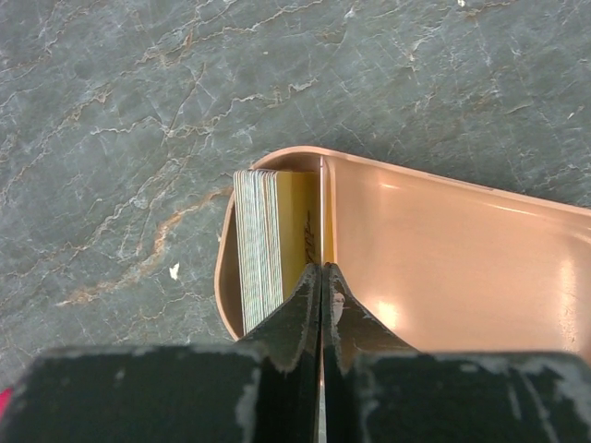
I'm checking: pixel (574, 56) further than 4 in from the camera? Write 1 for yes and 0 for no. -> 1
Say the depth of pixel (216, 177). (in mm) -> 234 mm
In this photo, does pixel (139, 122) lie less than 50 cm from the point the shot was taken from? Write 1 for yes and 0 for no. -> 1
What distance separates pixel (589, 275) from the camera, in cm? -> 16.5 cm
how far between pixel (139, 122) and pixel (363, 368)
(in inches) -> 9.8 in
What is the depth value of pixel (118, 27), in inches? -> 9.9 in
